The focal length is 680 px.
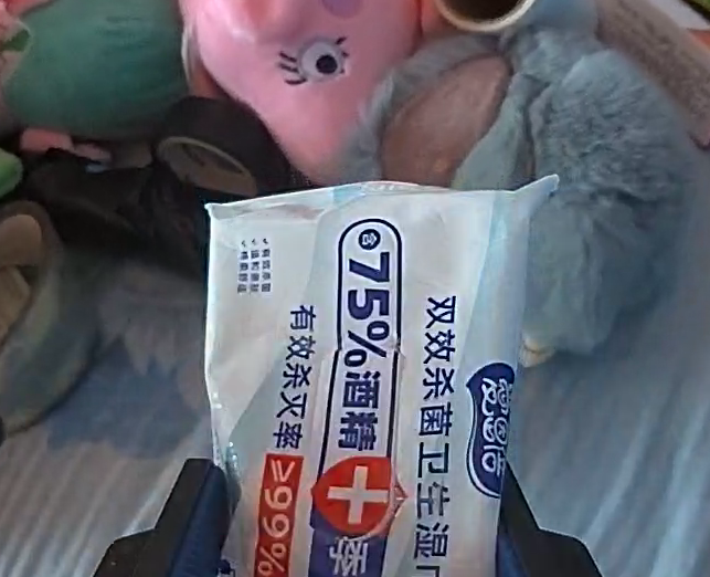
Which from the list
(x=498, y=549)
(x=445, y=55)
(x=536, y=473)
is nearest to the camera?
(x=498, y=549)

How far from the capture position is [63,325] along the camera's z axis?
230 millimetres

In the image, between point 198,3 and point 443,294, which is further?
point 198,3

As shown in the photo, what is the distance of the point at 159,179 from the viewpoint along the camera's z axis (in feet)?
0.82

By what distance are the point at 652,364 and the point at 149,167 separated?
0.20m

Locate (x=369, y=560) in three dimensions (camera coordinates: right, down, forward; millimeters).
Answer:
(2, 40, 95)

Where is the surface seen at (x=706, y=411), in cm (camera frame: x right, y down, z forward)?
(12.1, 4.2, 21.0)

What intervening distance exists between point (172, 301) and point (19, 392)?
6.9cm

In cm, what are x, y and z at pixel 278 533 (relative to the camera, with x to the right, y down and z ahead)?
(-1.2, 3.8, 10.0)

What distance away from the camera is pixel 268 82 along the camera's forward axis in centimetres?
22.9

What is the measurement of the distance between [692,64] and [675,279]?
0.10m

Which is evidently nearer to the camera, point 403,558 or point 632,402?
point 403,558

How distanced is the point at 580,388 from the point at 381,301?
137 millimetres

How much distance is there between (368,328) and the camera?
0.11 metres

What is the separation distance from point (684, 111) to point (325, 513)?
0.25 meters

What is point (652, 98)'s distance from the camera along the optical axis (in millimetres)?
206

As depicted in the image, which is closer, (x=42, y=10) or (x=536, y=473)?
(x=536, y=473)

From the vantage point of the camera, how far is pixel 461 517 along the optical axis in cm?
9.4

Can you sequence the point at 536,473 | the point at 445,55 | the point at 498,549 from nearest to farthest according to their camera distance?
the point at 498,549
the point at 536,473
the point at 445,55

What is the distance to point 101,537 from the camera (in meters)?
0.21

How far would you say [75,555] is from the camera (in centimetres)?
20.9

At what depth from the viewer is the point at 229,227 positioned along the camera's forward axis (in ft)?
0.40

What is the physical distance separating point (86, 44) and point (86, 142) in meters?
0.05
